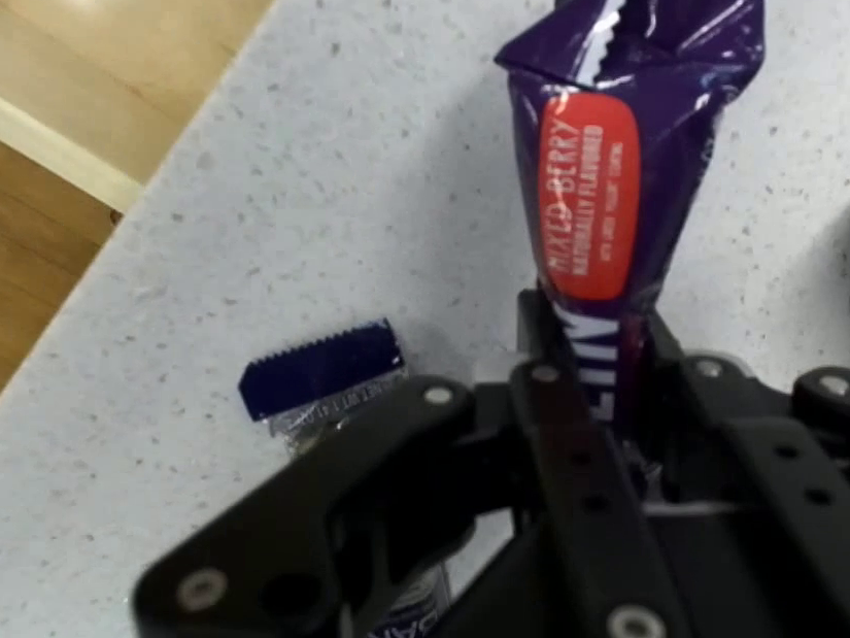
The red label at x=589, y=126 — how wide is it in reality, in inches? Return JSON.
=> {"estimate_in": 0.7}
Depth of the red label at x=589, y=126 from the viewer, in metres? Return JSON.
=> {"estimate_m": 0.121}
